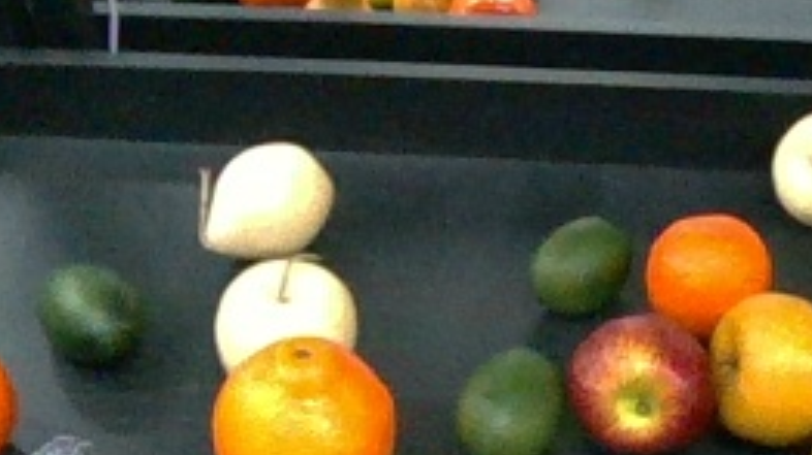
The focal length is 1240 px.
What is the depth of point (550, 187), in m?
0.946
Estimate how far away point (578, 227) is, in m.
0.815
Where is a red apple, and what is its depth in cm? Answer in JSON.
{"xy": [636, 372], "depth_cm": 66.3}
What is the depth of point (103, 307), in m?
0.750
